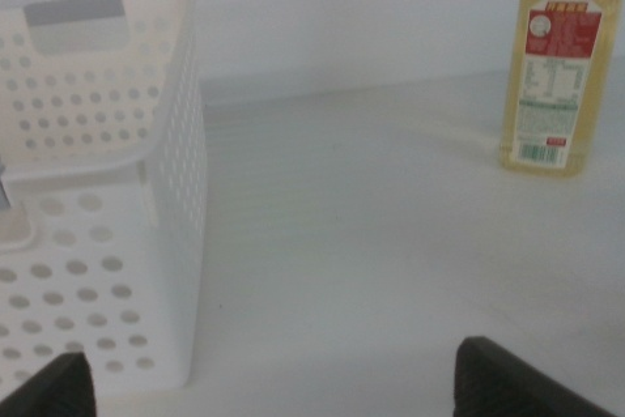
Query: What is the current distance between the fingertips and the dustbin at 106,196? Use m.
Result: It's 0.134 meters.
Query: What is the separation between the fingertips and the yellow bottle at 556,84? Use m.
Result: 0.366 meters away.
